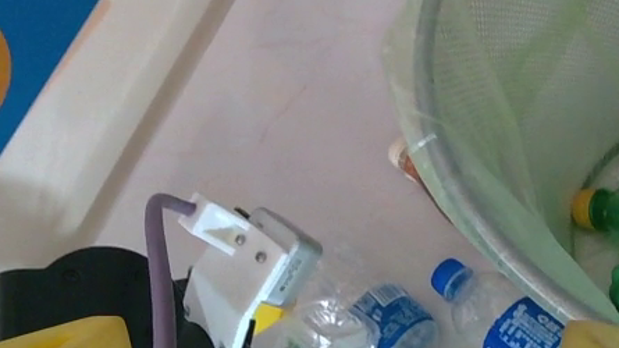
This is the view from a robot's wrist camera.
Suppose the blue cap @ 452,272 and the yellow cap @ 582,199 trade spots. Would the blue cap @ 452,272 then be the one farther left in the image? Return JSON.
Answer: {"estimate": "no"}
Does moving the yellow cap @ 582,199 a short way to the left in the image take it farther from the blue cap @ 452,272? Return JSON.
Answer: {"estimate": "no"}
